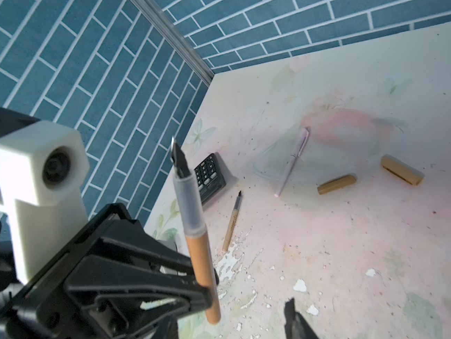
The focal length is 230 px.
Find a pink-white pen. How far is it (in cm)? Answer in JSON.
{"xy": [300, 144], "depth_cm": 45.6}
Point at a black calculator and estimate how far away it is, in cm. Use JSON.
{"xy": [208, 171], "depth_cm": 57.0}
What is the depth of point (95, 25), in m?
0.571
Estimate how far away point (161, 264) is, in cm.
14.5
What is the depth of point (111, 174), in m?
0.653
